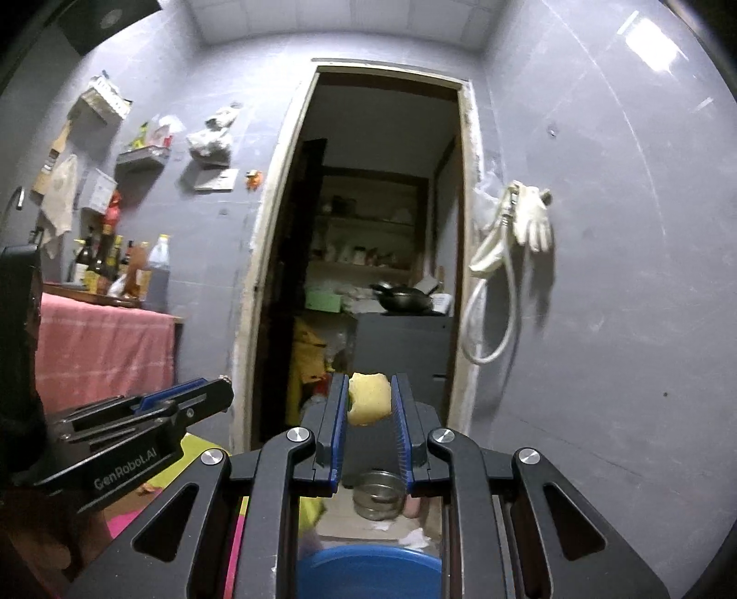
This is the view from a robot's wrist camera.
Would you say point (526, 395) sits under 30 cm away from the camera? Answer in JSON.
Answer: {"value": false}
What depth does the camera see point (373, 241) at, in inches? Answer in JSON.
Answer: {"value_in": 86.3}
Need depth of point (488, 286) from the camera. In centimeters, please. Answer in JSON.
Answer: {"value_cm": 84.2}
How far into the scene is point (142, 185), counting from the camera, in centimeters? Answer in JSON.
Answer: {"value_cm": 82.7}
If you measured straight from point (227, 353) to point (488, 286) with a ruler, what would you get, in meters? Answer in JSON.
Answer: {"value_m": 0.850}
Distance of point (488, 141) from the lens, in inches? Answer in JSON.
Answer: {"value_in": 35.9}
